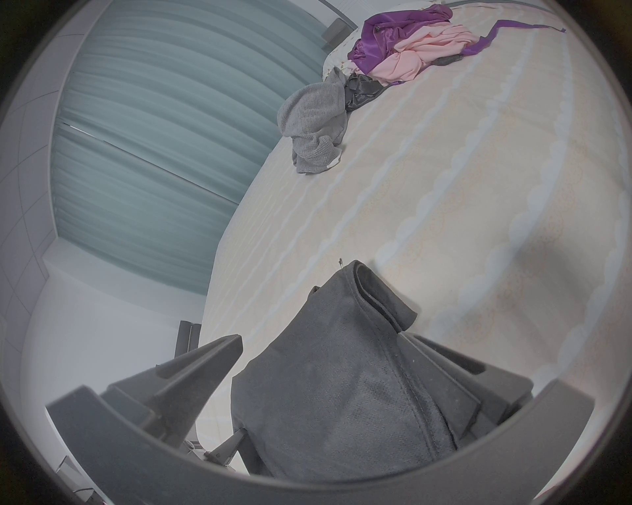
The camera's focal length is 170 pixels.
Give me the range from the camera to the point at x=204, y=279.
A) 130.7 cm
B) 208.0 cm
B)
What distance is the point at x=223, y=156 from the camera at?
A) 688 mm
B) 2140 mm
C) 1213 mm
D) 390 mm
C)
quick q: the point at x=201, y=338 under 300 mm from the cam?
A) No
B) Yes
A)
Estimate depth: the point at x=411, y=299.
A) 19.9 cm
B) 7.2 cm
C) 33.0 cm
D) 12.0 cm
D)
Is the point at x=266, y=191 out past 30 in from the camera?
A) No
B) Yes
A)
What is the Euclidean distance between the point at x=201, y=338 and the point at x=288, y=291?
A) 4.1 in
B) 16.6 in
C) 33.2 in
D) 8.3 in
C)
